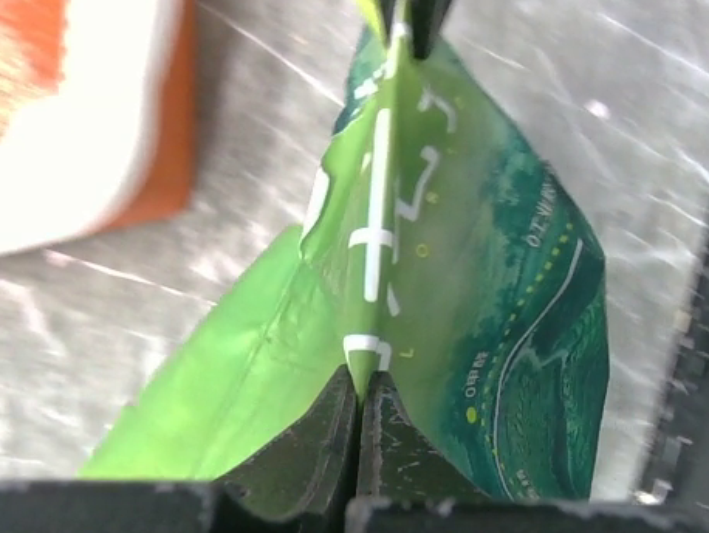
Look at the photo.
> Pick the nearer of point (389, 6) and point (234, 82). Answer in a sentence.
Of point (389, 6) and point (234, 82), the lower depth value goes to point (389, 6).
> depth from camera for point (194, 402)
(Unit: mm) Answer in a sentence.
Seen from the camera, point (194, 402) lies at a depth of 179 millimetres.
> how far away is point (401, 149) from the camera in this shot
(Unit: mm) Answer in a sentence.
Relative to the camera, point (401, 149) sits at a depth of 147 millimetres.
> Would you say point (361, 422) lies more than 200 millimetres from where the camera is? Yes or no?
no
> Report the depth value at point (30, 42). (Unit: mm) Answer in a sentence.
Point (30, 42) lies at roughly 501 millimetres from the camera.
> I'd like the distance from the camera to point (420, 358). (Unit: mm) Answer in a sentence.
Point (420, 358) sits 158 millimetres from the camera.
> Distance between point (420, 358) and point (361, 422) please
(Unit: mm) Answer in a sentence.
The direct distance between point (420, 358) and point (361, 422) works out to 53 millimetres.
